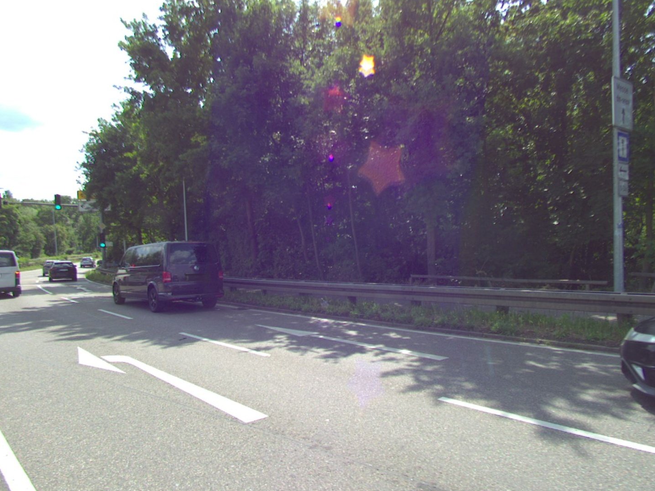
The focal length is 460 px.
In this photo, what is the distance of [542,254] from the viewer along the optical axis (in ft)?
47.4

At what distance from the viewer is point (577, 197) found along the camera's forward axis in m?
11.8

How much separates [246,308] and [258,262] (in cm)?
736

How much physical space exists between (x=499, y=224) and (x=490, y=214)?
3.36 feet

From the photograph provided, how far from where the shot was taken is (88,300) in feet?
58.2

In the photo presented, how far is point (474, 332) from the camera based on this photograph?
831 centimetres

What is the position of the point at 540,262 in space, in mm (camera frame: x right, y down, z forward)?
(6466, 501, 13956)

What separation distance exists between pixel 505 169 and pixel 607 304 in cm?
964

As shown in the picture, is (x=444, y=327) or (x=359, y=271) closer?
(x=444, y=327)

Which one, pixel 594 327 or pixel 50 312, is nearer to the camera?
pixel 594 327

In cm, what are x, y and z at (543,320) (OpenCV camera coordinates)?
(384, 130, 813)

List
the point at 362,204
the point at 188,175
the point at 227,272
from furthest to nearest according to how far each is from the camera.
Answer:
the point at 362,204
the point at 188,175
the point at 227,272

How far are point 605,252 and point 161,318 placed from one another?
1442cm

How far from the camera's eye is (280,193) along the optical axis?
15.7m

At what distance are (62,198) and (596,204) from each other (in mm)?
35066

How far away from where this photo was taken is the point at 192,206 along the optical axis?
26919 millimetres

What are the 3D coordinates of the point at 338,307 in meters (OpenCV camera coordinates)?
(0.27, 1.51, 11.39)

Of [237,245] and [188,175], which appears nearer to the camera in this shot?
[188,175]

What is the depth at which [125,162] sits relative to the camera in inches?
1093

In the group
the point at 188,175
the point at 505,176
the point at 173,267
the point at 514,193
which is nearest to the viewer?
the point at 173,267

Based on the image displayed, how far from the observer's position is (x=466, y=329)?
8.54 m

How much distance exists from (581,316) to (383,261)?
9.61 metres

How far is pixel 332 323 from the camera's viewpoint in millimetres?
10477
